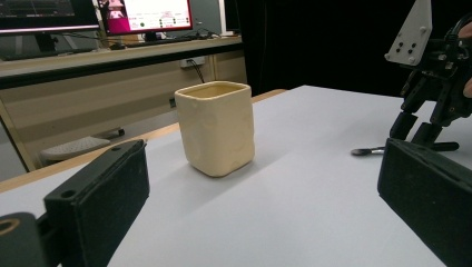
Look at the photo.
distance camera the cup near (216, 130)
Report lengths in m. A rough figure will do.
0.29
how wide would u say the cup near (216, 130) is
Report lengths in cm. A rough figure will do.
9
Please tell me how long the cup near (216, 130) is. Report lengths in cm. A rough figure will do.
14
